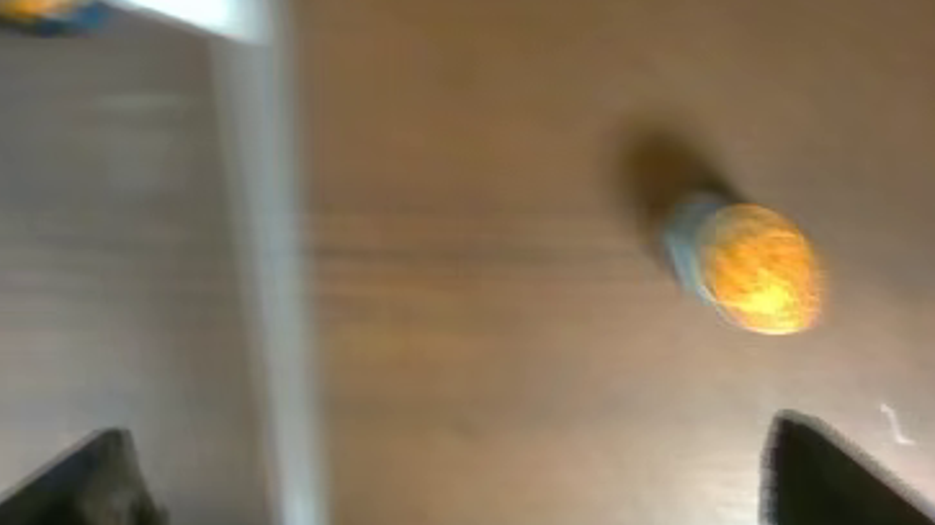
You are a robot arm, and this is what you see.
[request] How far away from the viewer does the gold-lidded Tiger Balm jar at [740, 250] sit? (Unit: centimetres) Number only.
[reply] 30.7
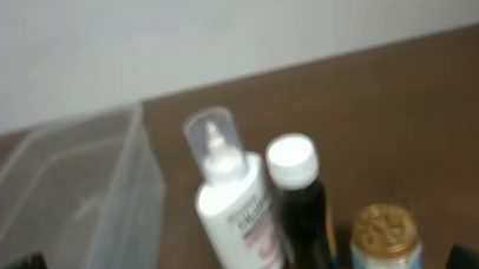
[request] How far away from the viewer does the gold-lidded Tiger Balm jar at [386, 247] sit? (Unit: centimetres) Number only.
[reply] 23.1
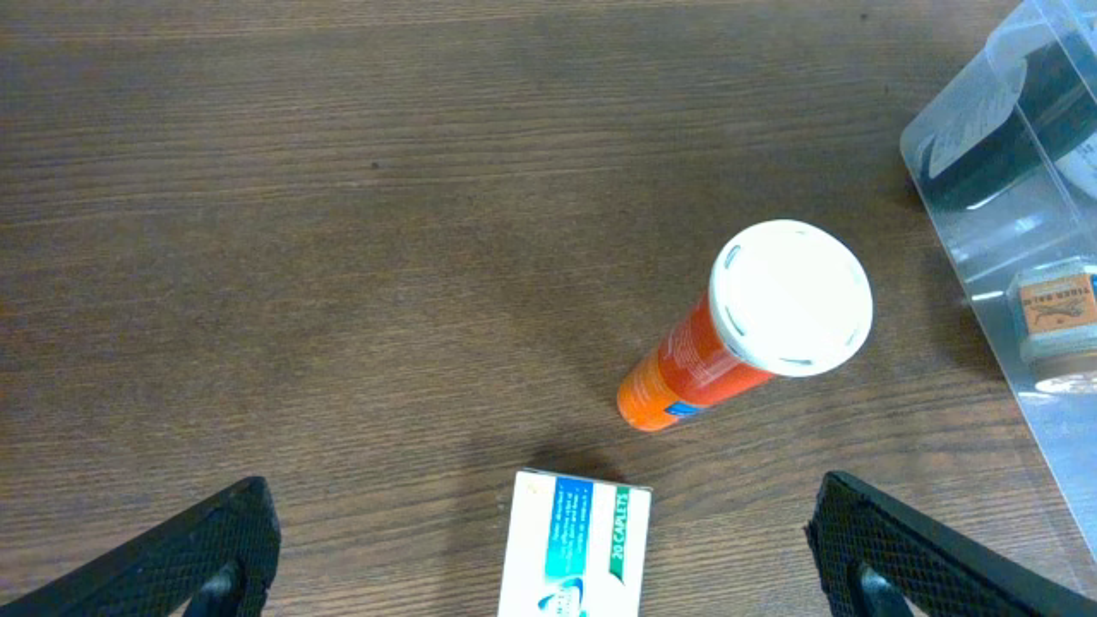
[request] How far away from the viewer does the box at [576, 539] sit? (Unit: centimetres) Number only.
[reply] 19.9
